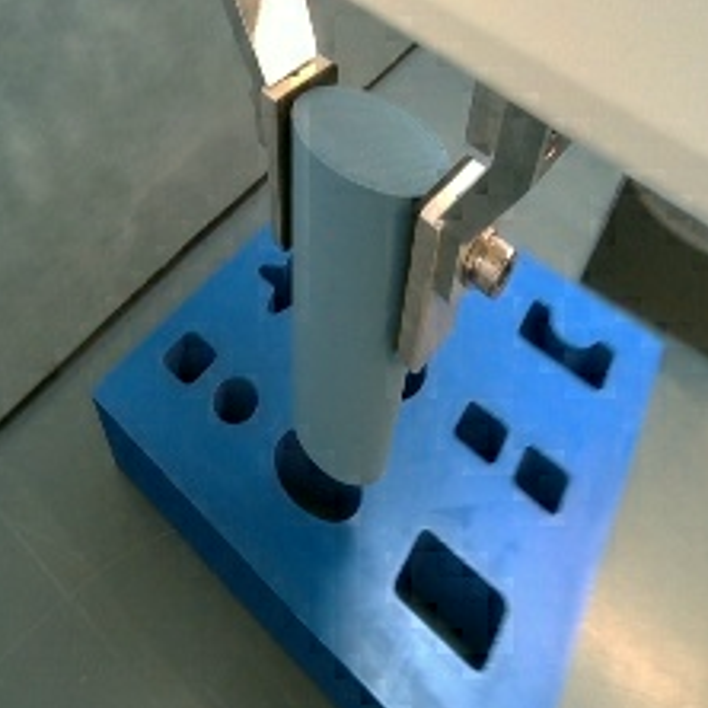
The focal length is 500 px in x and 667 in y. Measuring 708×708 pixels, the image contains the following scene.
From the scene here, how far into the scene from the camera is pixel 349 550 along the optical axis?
213 millimetres

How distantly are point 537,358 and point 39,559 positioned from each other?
0.275 metres

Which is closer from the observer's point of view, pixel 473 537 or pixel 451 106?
pixel 473 537

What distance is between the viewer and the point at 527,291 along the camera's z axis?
12.26 inches

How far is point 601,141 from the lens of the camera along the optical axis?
7.0 cm

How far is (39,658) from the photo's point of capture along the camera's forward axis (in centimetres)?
21.8

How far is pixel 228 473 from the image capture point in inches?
8.81

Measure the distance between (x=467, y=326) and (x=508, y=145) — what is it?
189mm

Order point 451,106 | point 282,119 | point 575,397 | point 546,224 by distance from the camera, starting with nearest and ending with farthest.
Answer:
point 282,119
point 575,397
point 546,224
point 451,106

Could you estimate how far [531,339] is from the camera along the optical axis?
12.62 inches

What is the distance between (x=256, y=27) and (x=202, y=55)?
290mm

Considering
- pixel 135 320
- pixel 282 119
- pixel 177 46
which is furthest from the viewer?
pixel 177 46

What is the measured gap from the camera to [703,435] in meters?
0.335

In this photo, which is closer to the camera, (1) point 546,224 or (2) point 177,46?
(2) point 177,46

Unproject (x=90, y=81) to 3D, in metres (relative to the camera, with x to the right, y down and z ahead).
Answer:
(-0.171, -0.133, 0.318)

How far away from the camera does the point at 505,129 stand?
10.5 cm

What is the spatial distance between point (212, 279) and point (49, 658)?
165mm

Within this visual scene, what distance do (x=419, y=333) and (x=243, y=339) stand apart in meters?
0.155

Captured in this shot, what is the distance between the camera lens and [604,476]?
0.814 feet

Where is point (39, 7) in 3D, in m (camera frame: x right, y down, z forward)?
(-0.192, -0.159, 0.297)

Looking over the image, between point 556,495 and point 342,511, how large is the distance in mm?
109

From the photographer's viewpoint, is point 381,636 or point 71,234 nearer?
point 381,636

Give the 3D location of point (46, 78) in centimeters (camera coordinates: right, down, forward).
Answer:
(-18.9, -12.8, 29.8)
